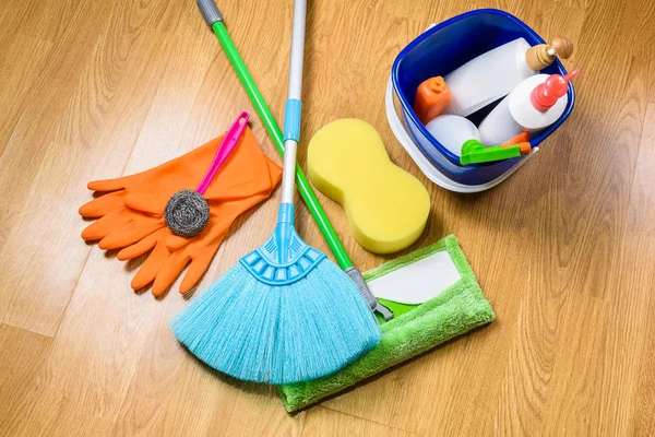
Question: Next, the distance between the blue plastic bucket near column 443, row 61 and the orange rubber glove near column 152, row 199.
Answer: 0.48 meters.

Question: is the white bottle with orange cap near column 527, row 108 closer than 4 meters to the camera
Answer: Yes.

Question: How much distance separates the camera from the white detergent bottle near column 499, row 73?
Answer: 1.48 meters.

